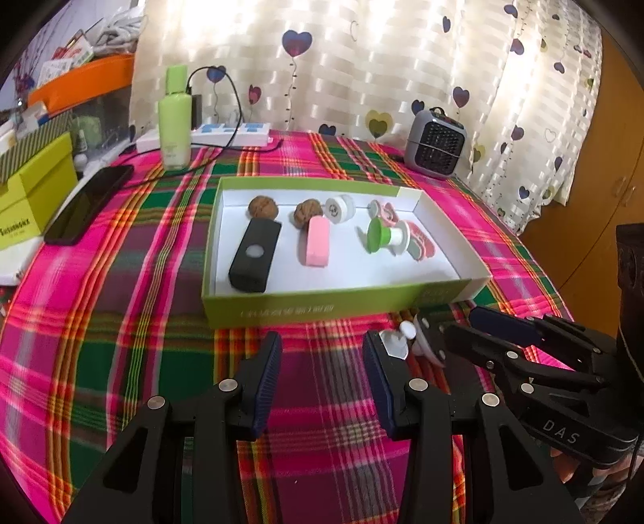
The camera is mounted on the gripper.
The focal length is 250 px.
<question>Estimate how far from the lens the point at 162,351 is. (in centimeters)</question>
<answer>Approximately 12.9cm.</answer>
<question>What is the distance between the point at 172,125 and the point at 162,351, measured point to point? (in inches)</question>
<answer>Approximately 11.0in.</answer>
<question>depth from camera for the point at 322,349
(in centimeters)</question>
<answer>Approximately 15.6cm.</answer>
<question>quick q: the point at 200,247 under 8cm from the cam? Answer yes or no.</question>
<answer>No.</answer>
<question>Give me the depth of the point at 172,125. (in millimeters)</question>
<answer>Approximately 235mm.</answer>
